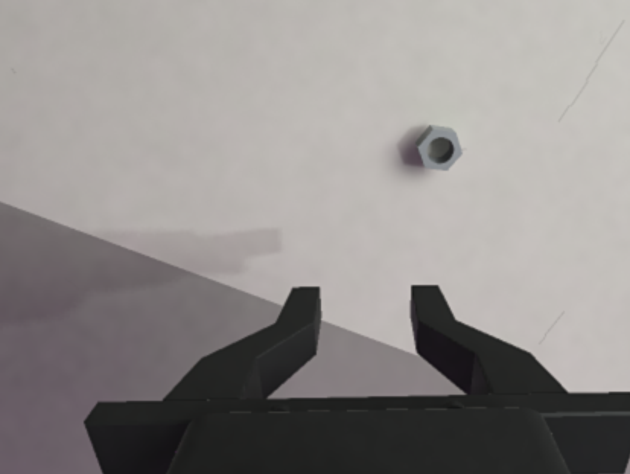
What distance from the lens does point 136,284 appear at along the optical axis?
0.712ft

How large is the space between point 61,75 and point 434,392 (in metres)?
0.228

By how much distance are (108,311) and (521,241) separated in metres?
0.201

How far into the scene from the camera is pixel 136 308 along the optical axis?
224 millimetres

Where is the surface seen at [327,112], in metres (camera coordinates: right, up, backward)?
(0.006, 0.050, -0.171)

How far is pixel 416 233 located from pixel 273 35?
4.00 inches

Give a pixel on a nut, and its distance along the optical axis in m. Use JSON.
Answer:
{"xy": [443, 159], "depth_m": 0.171}

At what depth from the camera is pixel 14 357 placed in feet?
0.796

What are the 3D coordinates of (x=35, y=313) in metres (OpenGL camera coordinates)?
(-0.132, -0.036, -0.229)

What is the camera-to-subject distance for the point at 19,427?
0.875ft

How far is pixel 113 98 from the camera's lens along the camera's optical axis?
0.580 feet

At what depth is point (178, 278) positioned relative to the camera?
21.4 cm

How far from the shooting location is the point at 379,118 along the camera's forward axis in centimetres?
17.0

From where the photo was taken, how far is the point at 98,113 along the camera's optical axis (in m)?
0.180
